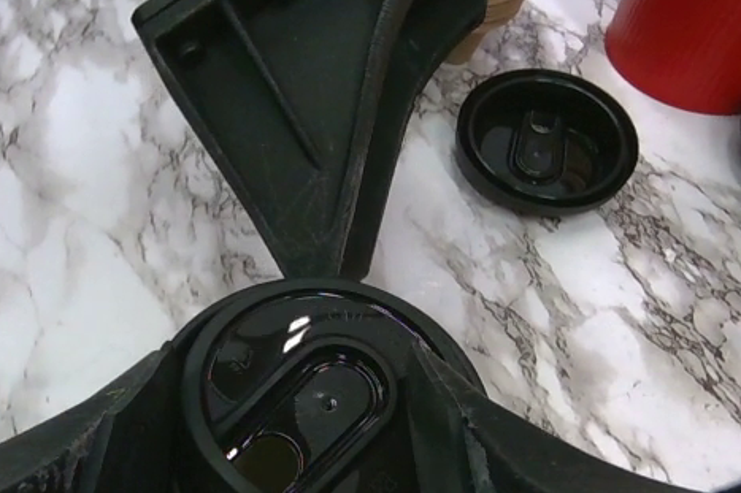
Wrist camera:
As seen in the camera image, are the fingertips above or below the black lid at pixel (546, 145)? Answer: below
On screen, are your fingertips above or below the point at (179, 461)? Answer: above
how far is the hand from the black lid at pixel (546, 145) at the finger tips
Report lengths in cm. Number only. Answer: 24.1
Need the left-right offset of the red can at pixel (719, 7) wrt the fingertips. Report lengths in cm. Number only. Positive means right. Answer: 21.4
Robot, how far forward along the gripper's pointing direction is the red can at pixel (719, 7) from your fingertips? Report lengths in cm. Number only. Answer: 23.0
